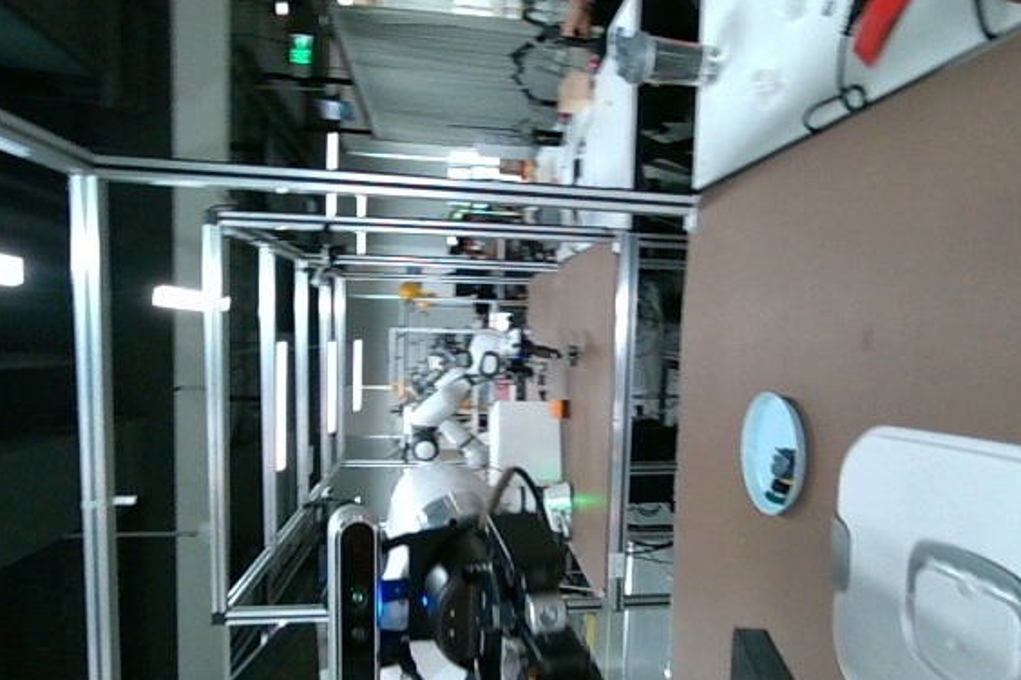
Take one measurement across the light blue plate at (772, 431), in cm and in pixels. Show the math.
Actual span ≈ 18.1 cm
Edge pixels: (773, 395), (773, 514)
Span in pixels = 514 - 395 = 119 px
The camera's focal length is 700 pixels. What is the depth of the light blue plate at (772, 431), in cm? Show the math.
Distance = focal length * actual span / span in pixels = 700 * 18.1 / 119 = 106.5 cm
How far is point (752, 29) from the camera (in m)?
1.21
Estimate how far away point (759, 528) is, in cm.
114.5
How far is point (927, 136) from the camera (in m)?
0.76
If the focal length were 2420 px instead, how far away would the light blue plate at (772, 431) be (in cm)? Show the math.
Distance = focal length * actual span / span in pixels = 2420 * 18.1 / 119 = 368.1 cm
